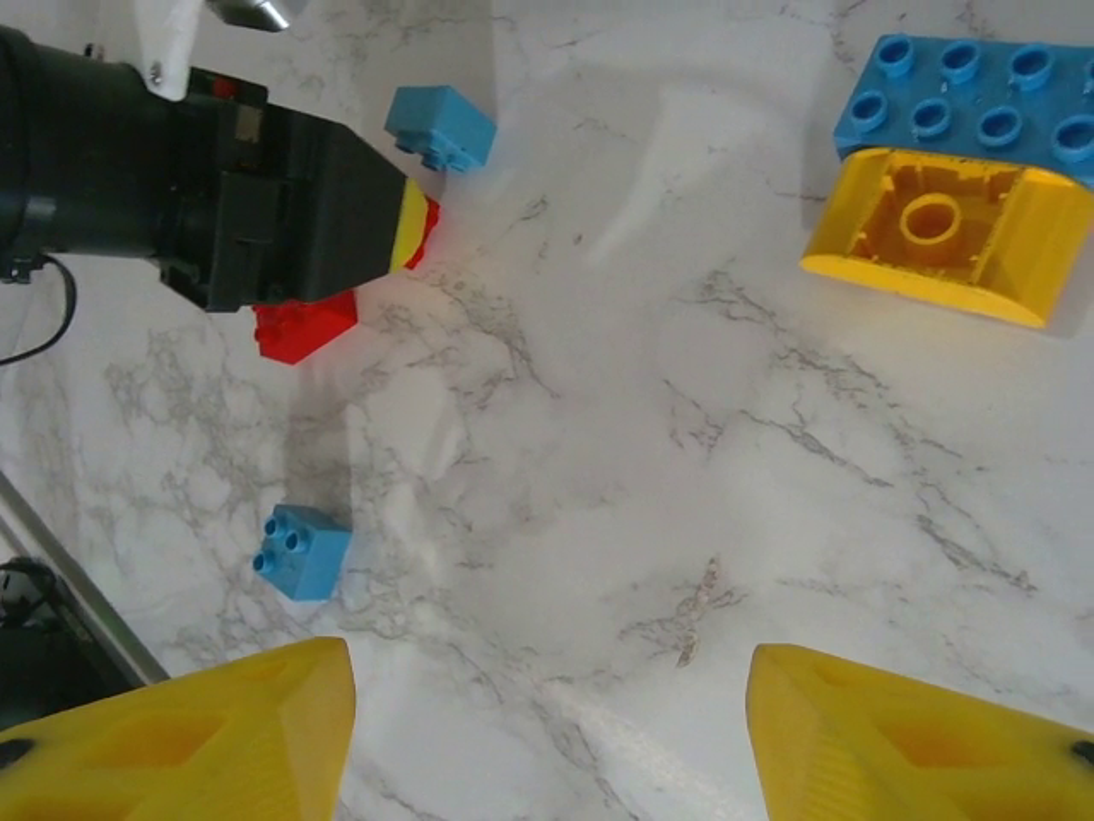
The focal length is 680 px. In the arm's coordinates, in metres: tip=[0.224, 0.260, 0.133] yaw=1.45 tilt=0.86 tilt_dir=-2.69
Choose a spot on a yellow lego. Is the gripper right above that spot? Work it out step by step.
Yellow lego: at (966, 235)
Spot straight below the gripper: (778, 632)
Error right in the image ≈ 0.061 m
Error up in the image ≈ 0.096 m
Image right, in the arm's axes = (cos(yaw), sin(yaw)) = (cos(1.45), sin(1.45)) = (0.121, 0.993)
Image up, in the arm's axes = (-sin(yaw), cos(yaw)) = (-0.993, 0.121)
Move = error right × image right + error up × image up = 0.061 × (0.121, 0.993) + 0.096 × (-0.993, 0.121) = (-0.088, 0.072) m
Goal = tip + move = (0.224, 0.260) + (-0.088, 0.072) = (0.136, 0.332) m
Distance to move = √((-0.088)² + 0.072²) = 0.114 m
Lined up (within 0.02 m)? 0.114 ≥ 0.02, so no
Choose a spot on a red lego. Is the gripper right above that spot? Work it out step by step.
Red lego: at (294, 329)
Spot straight below the gripper: (778, 632)
Error right in the image ≈ -0.199 m
Error up in the image ≈ 0.127 m
Image right, in the arm's axes = (cos(yaw), sin(yaw)) = (cos(1.45), sin(1.45)) = (0.121, 0.993)
Image up, in the arm's axes = (-sin(yaw), cos(yaw)) = (-0.993, 0.121)
Move = error right × image right + error up × image up = -0.199 × (0.121, 0.993) + 0.127 × (-0.993, 0.121) = (-0.150, -0.182) m
Goal = tip + move = (0.224, 0.260) + (-0.150, -0.182) = (0.074, 0.078) m
Distance to move = √((-0.150)² + (-0.182)²) = 0.236 m
Lined up (within 0.02 m)? 0.236 ≥ 0.02, so no
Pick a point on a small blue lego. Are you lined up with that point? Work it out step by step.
Small blue lego: at (435, 124)
Spot straight below the gripper: (778, 632)
Error right in the image ≈ -0.104 m
Error up in the image ≈ 0.188 m
Image right, in the arm's axes = (cos(yaw), sin(yaw)) = (cos(1.45), sin(1.45)) = (0.121, 0.993)
Image up, in the arm's axes = (-sin(yaw), cos(yaw)) = (-0.993, 0.121)
Move = error right × image right + error up × image up = -0.104 × (0.121, 0.993) + 0.188 × (-0.993, 0.121) = (-0.199, -0.081) m
Goal = tip + move = (0.224, 0.260) + (-0.199, -0.081) = (0.025, 0.179) m
Distance to move = √((-0.199)² + (-0.081)²) = 0.215 m
Lined up (within 0.02 m)? 0.215 ≥ 0.02, so no
